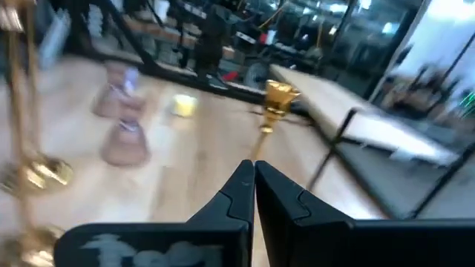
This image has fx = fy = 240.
[request] What is the separation between the fingertips and the mid-table candlestick at (278,100)?
[reply] Around 12.1 cm
